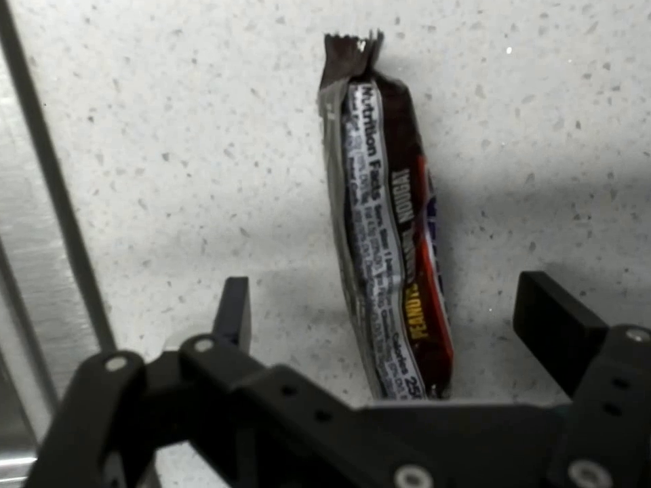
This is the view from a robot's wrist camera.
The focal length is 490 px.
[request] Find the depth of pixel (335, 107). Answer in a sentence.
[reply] The estimated depth of pixel (335, 107) from the camera is 13.6 cm.
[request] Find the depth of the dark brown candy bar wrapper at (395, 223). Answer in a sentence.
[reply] The estimated depth of the dark brown candy bar wrapper at (395, 223) from the camera is 14.9 cm.
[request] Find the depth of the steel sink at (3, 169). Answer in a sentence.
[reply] The estimated depth of the steel sink at (3, 169) from the camera is 16.5 cm.
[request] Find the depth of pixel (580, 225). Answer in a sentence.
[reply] The estimated depth of pixel (580, 225) from the camera is 17.7 cm.
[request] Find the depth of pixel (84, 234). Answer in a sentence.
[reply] The estimated depth of pixel (84, 234) from the camera is 17.4 cm.
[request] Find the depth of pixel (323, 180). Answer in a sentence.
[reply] The estimated depth of pixel (323, 180) from the camera is 16.9 cm.
